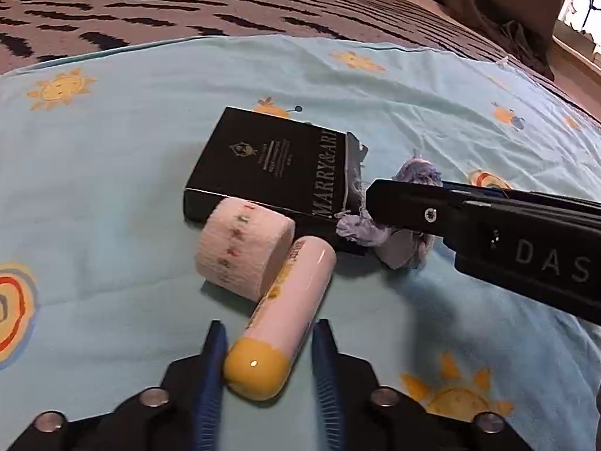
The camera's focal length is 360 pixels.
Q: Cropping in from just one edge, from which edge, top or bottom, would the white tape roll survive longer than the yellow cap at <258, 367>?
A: Bottom
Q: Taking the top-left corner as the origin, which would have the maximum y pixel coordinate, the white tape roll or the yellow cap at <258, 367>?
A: The yellow cap
